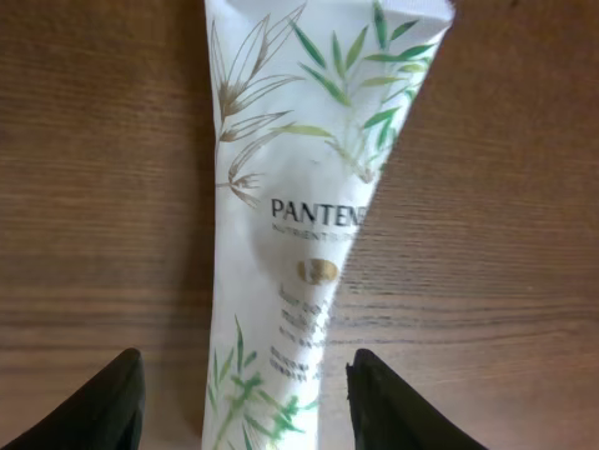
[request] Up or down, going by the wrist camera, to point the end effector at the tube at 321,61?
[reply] up
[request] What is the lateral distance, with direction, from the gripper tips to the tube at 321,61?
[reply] right by 2.1 centimetres
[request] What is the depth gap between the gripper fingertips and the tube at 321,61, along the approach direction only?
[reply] 4.0 centimetres
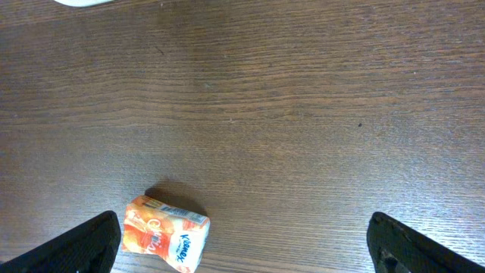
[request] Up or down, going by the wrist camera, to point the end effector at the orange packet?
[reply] down
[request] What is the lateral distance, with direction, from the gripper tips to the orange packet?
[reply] left by 6.6 centimetres
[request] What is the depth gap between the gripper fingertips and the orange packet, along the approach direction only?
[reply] 8.9 centimetres
